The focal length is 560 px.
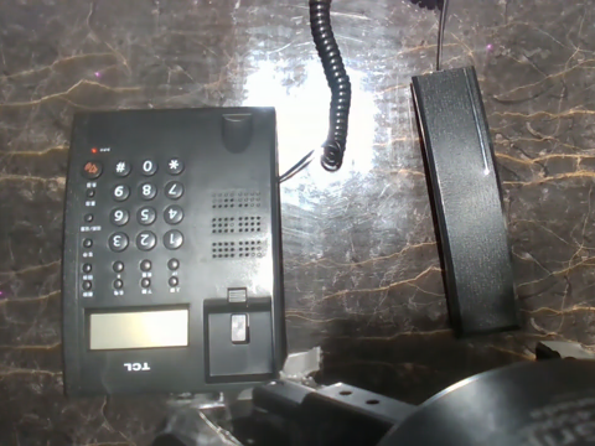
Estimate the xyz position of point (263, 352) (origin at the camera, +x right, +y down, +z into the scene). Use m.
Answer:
(-0.023, 0.088, 0.380)

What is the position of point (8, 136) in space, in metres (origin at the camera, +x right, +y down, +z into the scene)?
(-0.217, -0.065, 0.438)

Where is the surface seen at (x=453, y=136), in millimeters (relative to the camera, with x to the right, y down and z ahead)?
(109, -61, 390)

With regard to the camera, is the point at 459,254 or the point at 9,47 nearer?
the point at 459,254

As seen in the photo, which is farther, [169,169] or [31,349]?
[31,349]

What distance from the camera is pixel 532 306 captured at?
0.415 meters

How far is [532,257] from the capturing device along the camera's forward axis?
0.414 m

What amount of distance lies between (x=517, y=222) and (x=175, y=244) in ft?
0.821

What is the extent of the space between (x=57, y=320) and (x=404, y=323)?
0.263m

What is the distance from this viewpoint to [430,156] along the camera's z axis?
0.392 meters

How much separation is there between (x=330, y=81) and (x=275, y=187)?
91 millimetres

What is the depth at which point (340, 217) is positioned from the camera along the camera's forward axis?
422 mm

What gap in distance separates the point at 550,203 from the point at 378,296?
147mm

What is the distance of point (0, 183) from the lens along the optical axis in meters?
0.439

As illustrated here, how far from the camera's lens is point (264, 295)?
1.252 ft

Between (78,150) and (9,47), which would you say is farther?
(9,47)

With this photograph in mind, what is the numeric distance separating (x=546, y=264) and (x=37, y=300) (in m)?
0.385

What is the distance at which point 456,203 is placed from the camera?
0.384 metres

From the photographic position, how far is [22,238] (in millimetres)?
438

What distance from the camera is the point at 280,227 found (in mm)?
423

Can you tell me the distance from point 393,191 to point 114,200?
200 mm
